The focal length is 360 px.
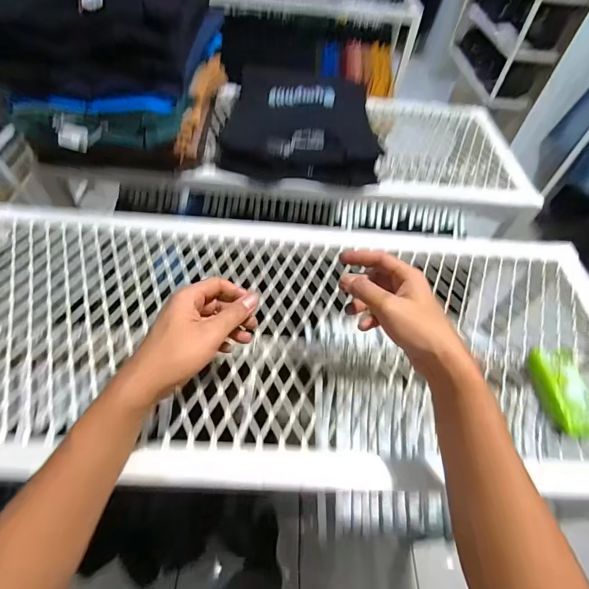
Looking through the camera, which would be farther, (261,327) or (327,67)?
(327,67)

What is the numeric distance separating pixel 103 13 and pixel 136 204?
1.366ft

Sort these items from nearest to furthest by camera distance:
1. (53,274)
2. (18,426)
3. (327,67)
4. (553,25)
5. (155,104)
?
(18,426) → (53,274) → (155,104) → (327,67) → (553,25)

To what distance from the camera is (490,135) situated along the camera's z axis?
0.86 metres

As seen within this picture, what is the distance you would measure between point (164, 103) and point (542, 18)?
220.7cm

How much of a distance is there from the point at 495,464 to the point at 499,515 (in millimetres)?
39

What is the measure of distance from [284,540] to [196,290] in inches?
47.14

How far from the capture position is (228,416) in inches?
16.33

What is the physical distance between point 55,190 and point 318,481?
72.0 centimetres

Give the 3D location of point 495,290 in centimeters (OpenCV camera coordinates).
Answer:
(31.6, -0.7, 56.2)

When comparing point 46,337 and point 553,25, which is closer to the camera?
point 46,337

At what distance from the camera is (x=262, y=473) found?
0.38 m

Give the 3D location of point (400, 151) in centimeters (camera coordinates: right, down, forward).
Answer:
(24.0, -32.5, 81.1)

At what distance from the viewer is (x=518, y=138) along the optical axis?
202.7 centimetres

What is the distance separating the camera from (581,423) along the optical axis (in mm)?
399

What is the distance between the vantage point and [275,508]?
1.23m

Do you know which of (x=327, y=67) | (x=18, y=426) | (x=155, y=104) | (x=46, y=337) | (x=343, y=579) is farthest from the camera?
(x=327, y=67)

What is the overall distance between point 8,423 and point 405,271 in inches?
17.99

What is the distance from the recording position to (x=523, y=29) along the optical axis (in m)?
1.90

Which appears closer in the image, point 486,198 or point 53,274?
point 53,274

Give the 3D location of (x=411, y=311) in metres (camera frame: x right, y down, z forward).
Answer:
(0.107, 0.015, 0.325)

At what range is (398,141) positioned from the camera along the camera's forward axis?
2.729 feet

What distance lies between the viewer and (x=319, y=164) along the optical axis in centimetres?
67.2
